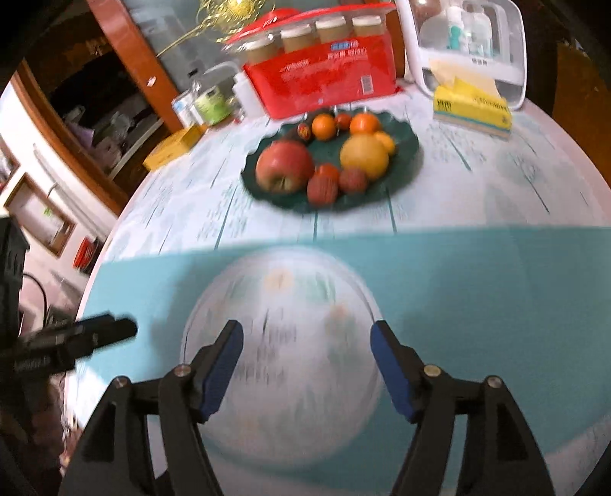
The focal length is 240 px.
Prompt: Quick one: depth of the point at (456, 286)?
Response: Close to 16.4 cm.

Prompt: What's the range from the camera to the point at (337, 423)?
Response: It's 14.0 cm away.

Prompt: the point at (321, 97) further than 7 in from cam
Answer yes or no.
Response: Yes.

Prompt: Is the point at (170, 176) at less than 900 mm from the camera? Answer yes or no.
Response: Yes.

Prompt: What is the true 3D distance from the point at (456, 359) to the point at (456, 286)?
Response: Estimated: 6.1 cm.

